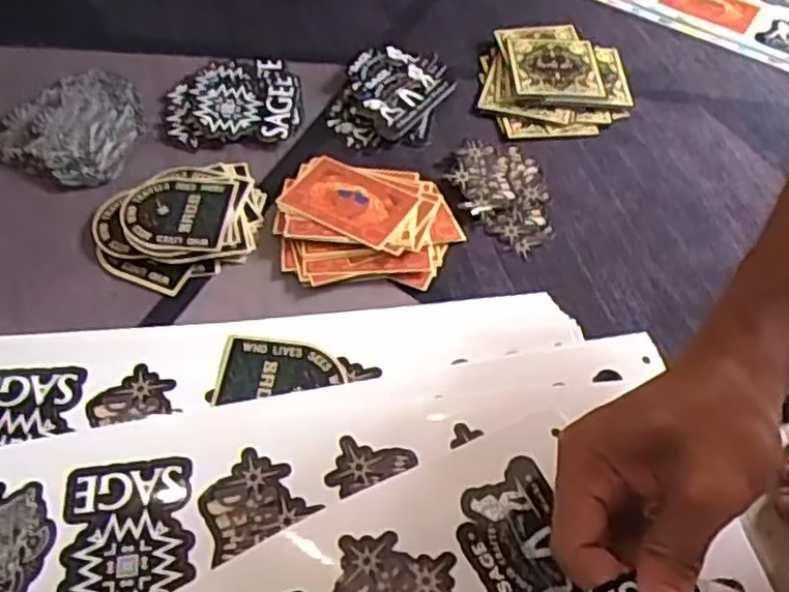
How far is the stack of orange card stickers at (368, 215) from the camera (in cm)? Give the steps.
Edges: (273, 233), (464, 233)
True size ≈ 12.3 cm
Size in pixels = 464 − 273 = 191 px
Focal length ≈ 750 px
Distance from the camera = focal length × true size / size in pixels = 750 × 12.3 / 191 = 48.3 cm
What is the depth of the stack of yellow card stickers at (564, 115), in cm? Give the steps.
Edges: (477, 103), (633, 102)
True size ≈ 12.0 cm
Size in pixels = √((633 − 477)² + (103 − 102)²) = 156 px
Distance from the camera = focal length × true size / size in pixels = 750 × 12.0 / 156 = 57.7 cm
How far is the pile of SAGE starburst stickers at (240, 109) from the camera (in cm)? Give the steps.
Edges: (161, 109), (302, 101)
True size ≈ 10.3 cm
Size in pixels = √((302 − 161)² + (109 − 101)²) = 141 px
Distance from the camera = focal length × true size / size in pixels = 750 × 10.3 / 141 = 54.8 cm
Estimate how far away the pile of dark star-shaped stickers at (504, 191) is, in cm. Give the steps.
Edges: (458, 148), (552, 234)
True size ≈ 8.5 cm
Size in pixels = √((552 − 458)² + (234 − 148)²) = 127 px
Distance from the camera = focal length × true size / size in pixels = 750 × 8.5 / 127 = 50.2 cm
